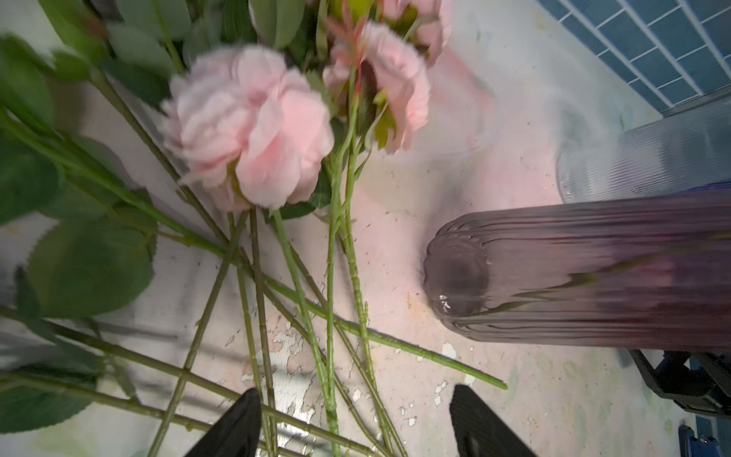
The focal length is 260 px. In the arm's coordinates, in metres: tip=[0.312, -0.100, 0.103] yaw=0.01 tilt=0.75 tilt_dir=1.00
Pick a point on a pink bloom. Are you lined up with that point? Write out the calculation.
Pink bloom: pixel (244, 126)
Going straight down, the gripper lands at: (297, 342)
Gap right in the picture ≈ -0.042 m
Gap up in the picture ≈ 0.096 m
Picture right, in the arm's axes = (cos(yaw), sin(yaw)) = (cos(0.01), sin(0.01)) = (1.000, 0.010)
Picture up, in the arm's axes = (-sin(yaw), cos(yaw)) = (-0.010, 1.000)
Move = gap right × picture right + gap up × picture up = -0.042 × (1.000, 0.010) + 0.096 × (-0.010, 1.000) = (-0.043, 0.096) m
New position = tip + move = (0.312, -0.100) + (-0.043, 0.096) = (0.269, -0.004) m
Distance to move = √((-0.043)² + 0.096²) = 0.105 m
Lined up (within 0.02 m)? 0.105 ≥ 0.02, so no
